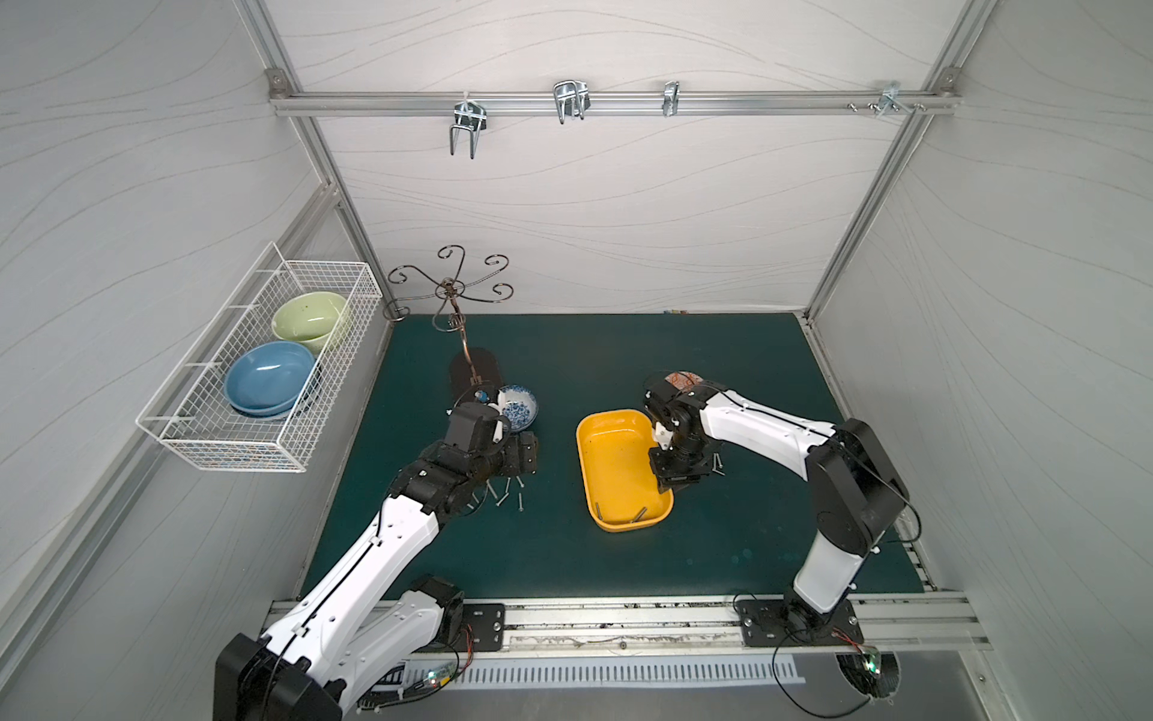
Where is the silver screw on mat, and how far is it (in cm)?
(507, 491), 90.6 cm
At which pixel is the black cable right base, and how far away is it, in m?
(740, 593), 0.779 m
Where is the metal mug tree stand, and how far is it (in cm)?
(452, 290), 84.0 cm
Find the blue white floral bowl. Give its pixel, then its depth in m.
(520, 406), 1.027 m
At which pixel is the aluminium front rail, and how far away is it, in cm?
(596, 625), 76.7 cm
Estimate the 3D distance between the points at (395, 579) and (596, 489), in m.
0.482
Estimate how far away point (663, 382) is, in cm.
77.4
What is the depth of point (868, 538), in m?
0.475
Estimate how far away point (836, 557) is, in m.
0.549
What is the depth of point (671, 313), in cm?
127.8
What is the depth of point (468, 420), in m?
0.591
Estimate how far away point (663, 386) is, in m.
0.768
